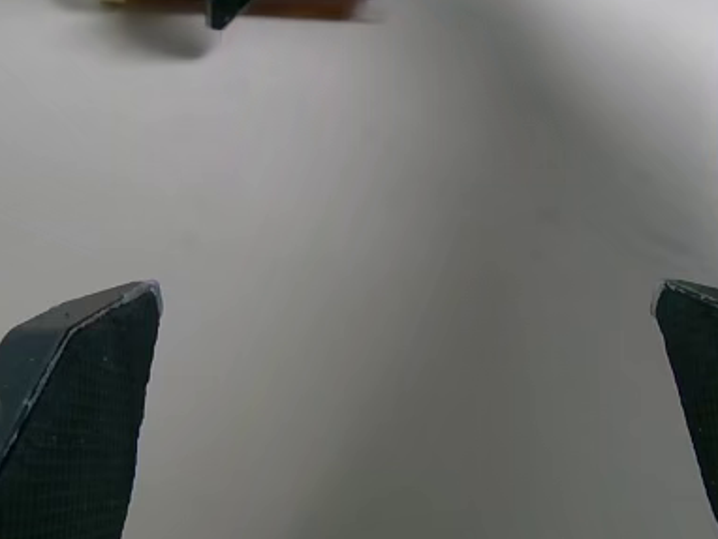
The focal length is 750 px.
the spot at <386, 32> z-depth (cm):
28.6
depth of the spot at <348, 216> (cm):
20.6
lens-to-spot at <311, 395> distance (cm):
16.3
